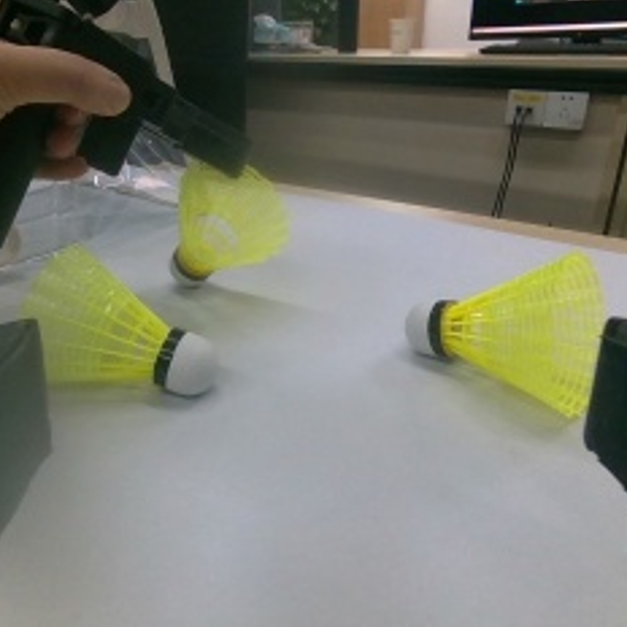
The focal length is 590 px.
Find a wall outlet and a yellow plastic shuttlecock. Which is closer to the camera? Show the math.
Wall outlet: at (566, 106), depth ≈ 128.8 cm
Yellow plastic shuttlecock: at (112, 344), depth ≈ 24.5 cm
Comparison: 24.5 < 128.8
Closer: yellow plastic shuttlecock
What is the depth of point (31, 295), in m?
0.235
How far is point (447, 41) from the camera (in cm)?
178.8
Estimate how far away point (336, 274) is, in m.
0.379
